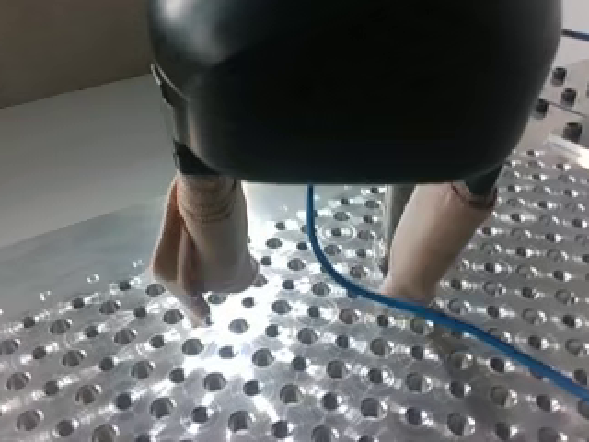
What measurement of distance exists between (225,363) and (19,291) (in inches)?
4.11

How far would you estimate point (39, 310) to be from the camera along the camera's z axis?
235mm

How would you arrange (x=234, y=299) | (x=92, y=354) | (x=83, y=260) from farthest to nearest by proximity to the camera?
(x=83, y=260)
(x=234, y=299)
(x=92, y=354)

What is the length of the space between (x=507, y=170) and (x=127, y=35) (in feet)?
7.491

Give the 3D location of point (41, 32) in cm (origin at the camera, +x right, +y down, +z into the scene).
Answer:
(-95.4, -71.1, 213.6)

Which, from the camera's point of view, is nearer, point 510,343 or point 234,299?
point 510,343

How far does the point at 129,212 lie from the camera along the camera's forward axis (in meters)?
0.295

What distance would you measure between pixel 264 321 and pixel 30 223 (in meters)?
1.504

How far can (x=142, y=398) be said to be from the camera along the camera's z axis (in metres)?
0.196

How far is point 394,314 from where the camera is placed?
22.7cm

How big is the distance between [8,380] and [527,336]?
0.196 metres

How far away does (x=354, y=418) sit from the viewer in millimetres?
186

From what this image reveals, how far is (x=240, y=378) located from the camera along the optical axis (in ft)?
0.663

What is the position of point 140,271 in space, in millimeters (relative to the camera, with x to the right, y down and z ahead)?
(-70, 23, 254)

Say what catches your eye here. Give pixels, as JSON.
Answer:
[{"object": "blue cable", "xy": [374, 295]}, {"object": "post", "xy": [394, 216]}]

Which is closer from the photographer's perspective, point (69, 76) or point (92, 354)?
point (92, 354)

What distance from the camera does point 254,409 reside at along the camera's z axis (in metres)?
0.191

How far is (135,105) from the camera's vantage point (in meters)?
2.186
